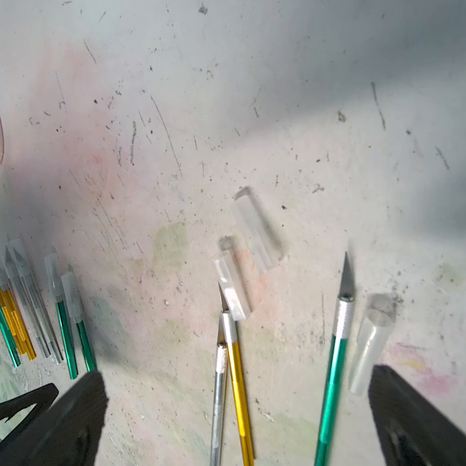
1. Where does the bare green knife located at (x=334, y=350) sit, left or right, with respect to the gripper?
right
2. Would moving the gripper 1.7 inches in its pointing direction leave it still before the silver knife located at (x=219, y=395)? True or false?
True
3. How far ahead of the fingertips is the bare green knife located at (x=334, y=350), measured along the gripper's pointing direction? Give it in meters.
0.047
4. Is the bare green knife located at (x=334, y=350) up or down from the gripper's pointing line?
down
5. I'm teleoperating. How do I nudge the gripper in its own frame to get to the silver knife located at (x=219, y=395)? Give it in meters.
0.009 left, 0.118 down, 0.074 forward
